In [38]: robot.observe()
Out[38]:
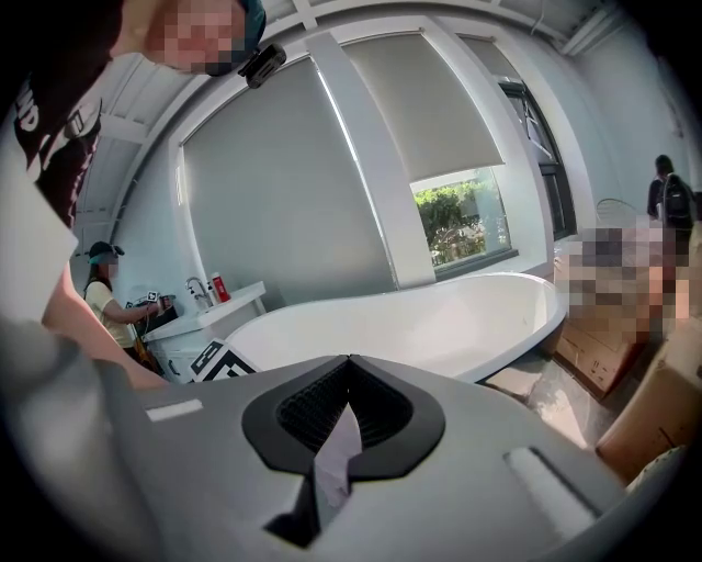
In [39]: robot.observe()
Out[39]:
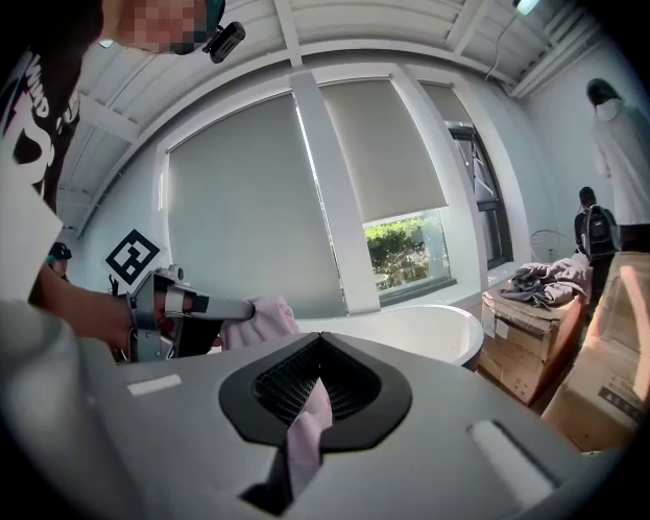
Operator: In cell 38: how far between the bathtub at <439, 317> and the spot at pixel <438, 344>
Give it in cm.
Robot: 14.9
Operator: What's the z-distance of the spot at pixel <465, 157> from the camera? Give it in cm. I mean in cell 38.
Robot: 81.1
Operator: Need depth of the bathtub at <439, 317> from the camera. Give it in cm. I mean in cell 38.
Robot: 79.7
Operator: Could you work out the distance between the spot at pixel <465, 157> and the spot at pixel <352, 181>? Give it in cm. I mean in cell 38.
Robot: 75.6
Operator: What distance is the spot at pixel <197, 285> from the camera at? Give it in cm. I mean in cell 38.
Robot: 104.0
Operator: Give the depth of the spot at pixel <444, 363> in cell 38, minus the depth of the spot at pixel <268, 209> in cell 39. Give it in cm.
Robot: -37.3
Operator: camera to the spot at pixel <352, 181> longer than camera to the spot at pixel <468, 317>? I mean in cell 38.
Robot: yes
